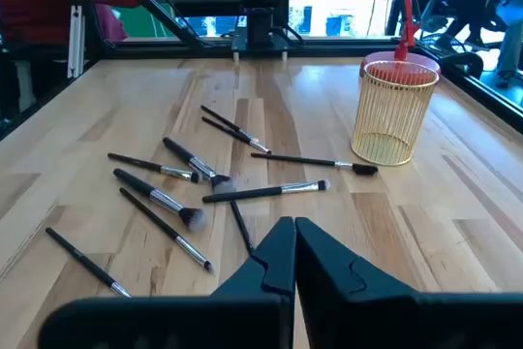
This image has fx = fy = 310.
To keep the silver ferrule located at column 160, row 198 in view, which half of the photo should you cover, the left or right?
A) right
B) left
Answer:
A
Does the silver ferrule appear somewhere other than right of the photo's centre?
A) no
B) yes
Answer:
B
